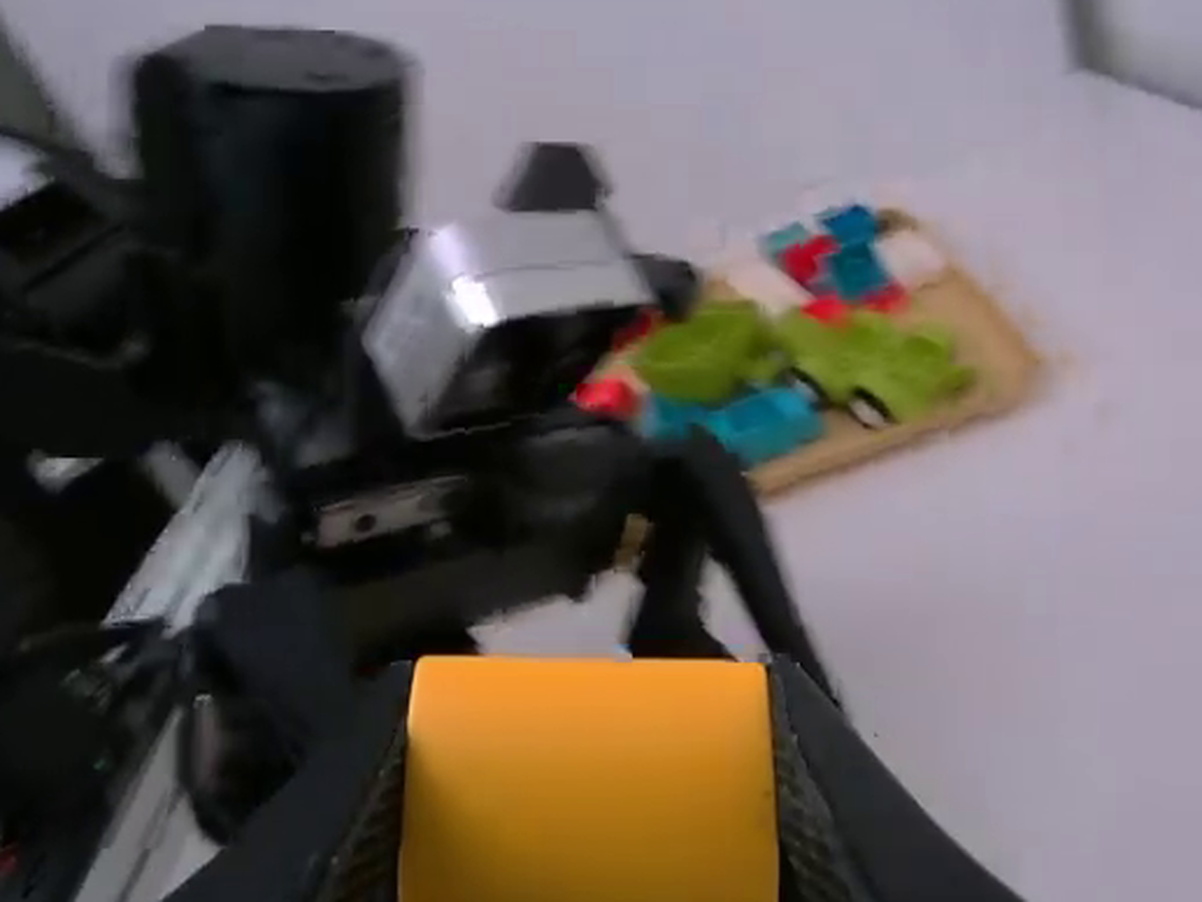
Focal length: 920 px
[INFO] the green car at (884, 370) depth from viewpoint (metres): 0.457
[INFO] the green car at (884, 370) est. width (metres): 0.087
